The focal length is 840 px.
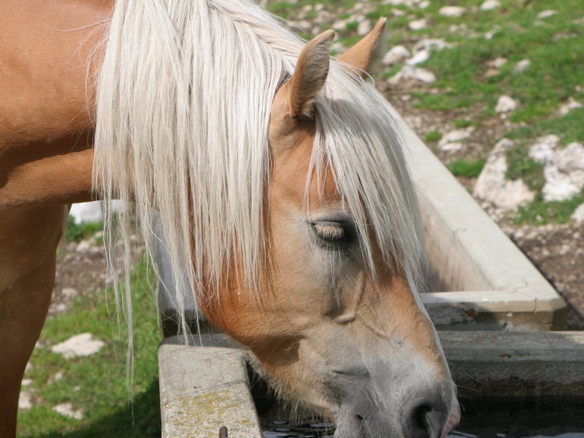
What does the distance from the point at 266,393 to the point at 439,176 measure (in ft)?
7.56

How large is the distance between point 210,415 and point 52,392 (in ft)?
6.22

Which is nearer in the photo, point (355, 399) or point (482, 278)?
point (355, 399)

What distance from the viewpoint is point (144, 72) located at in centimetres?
195

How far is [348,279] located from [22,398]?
2532 mm

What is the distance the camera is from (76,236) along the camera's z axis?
548 cm

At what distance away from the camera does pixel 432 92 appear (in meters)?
7.13

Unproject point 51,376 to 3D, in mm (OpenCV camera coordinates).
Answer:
(-1195, 783, 4147)

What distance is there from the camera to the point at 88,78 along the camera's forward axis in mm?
2014

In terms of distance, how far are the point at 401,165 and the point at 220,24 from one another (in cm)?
56

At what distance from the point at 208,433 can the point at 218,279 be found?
449 millimetres

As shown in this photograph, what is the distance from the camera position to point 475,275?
3.83 meters

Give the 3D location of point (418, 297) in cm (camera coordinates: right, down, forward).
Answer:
(32, 20, 210)

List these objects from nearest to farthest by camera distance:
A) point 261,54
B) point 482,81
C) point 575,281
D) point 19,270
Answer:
point 261,54 → point 19,270 → point 575,281 → point 482,81

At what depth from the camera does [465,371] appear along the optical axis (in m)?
2.93

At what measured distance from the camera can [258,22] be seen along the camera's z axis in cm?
210

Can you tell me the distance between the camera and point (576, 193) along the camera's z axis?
17.1ft

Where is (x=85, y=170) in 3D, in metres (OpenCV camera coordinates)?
(-0.53, -0.12, 2.15)

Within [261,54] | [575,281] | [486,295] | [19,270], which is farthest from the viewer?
[575,281]

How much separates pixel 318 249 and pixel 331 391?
0.39 meters

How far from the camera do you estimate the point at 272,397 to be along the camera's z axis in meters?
2.97

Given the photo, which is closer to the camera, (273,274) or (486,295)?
(273,274)

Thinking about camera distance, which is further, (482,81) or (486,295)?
(482,81)
